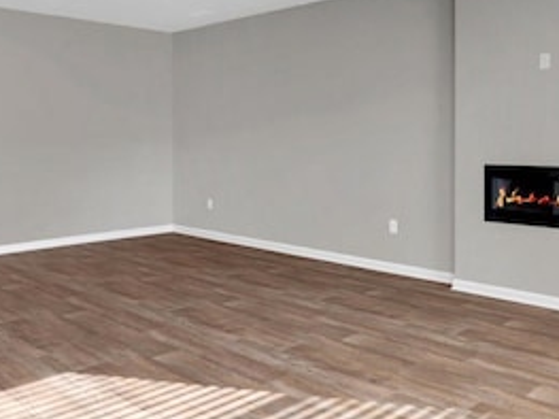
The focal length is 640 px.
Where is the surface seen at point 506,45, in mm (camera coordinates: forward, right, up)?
(4735, 1751, 1262)

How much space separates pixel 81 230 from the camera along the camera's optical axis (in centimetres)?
756

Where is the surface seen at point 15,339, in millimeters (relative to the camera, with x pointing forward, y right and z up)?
(4157, -1650, -793)

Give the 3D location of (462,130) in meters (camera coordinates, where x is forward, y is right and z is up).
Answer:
(5.12, 1.50, 0.65)

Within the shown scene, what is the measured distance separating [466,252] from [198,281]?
228cm

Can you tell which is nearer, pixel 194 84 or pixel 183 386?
pixel 183 386

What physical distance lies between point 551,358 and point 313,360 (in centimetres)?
135

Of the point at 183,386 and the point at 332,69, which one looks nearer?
the point at 183,386

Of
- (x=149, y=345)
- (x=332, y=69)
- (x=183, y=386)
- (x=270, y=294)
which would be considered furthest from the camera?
(x=332, y=69)

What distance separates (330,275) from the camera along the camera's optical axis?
5.91 m

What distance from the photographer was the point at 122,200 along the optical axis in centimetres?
791

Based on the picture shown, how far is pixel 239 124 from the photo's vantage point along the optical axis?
739 centimetres

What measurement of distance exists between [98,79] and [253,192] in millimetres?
2346

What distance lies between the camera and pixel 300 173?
673cm

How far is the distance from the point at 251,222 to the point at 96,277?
2056 millimetres

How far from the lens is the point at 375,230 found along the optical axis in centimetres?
611

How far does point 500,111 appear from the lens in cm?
484

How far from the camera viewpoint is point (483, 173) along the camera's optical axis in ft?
16.4

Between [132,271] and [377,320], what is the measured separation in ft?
8.50

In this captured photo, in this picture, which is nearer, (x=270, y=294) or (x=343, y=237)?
(x=270, y=294)

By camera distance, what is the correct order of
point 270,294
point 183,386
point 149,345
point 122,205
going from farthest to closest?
point 122,205 > point 270,294 > point 149,345 > point 183,386

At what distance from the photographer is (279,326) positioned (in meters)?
4.38

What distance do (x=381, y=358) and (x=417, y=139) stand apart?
2.52m
